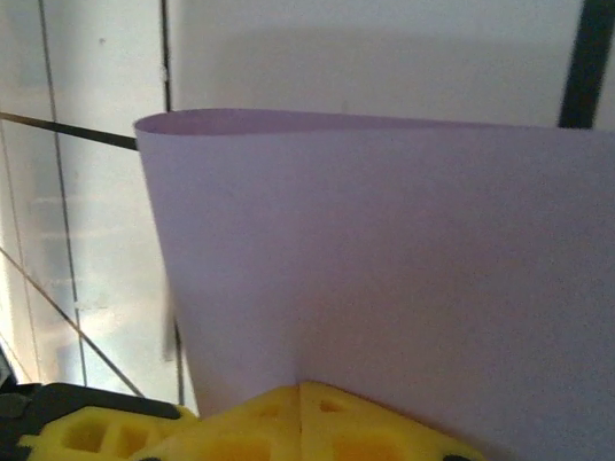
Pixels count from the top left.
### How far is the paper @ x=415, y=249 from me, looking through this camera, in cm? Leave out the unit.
7.0

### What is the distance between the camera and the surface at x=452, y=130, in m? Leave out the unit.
0.062

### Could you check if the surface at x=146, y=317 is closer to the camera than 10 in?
yes

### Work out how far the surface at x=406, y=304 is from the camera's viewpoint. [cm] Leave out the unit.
7.4

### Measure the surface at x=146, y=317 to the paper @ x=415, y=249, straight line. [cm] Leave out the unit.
11.9

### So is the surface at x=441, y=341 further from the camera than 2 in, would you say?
yes

